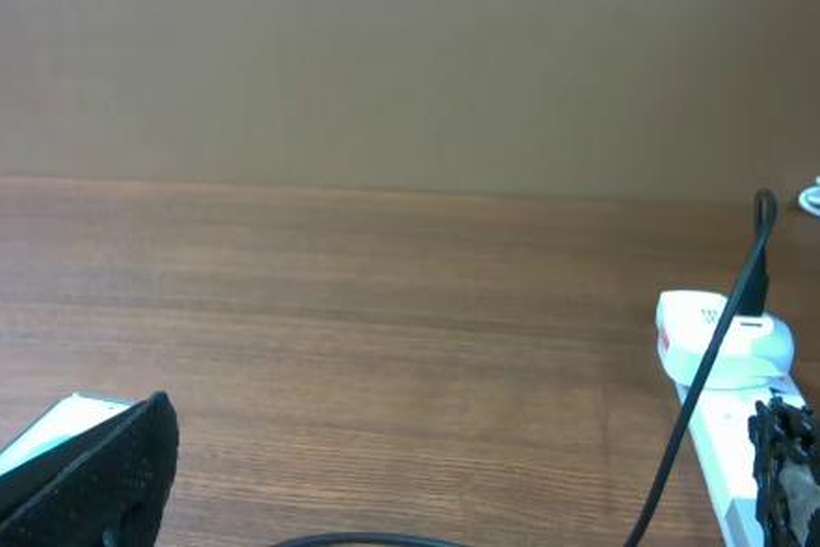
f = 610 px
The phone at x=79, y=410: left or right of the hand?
Left, no doubt.
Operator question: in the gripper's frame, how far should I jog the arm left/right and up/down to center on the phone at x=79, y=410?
You'd move 22.4 cm left and 17.4 cm down.
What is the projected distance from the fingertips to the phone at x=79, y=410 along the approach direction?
Still 19.0 cm.
